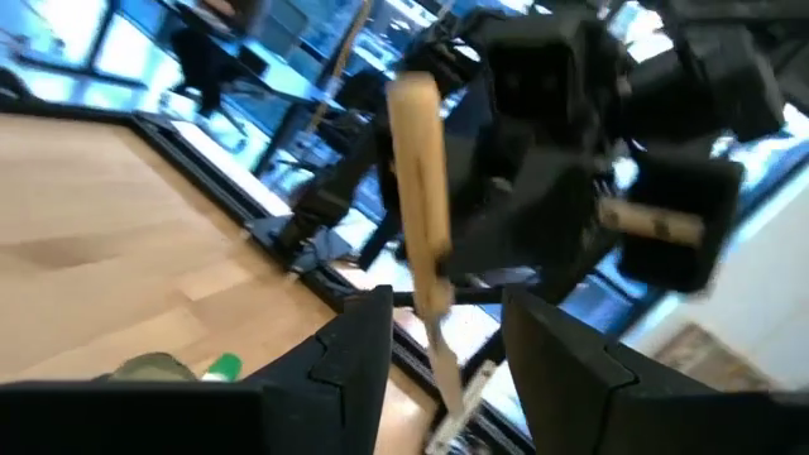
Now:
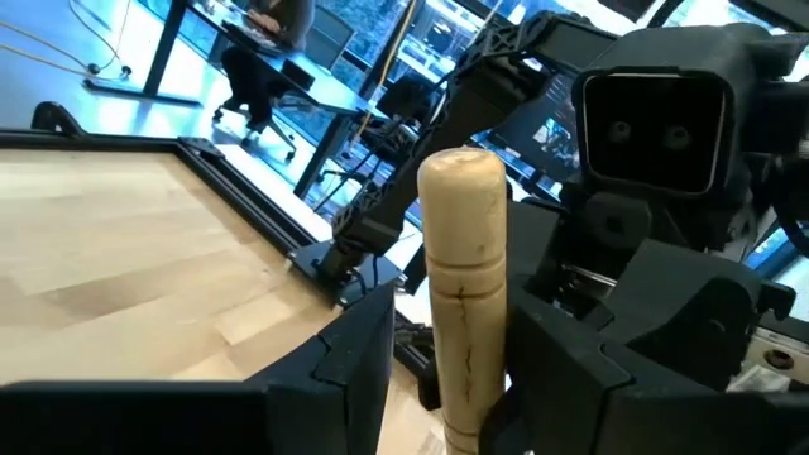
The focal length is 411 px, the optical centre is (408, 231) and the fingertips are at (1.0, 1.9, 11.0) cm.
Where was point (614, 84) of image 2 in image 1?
[507, 51]
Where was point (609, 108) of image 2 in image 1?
[505, 66]
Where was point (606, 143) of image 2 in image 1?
[505, 89]
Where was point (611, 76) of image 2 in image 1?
[504, 47]
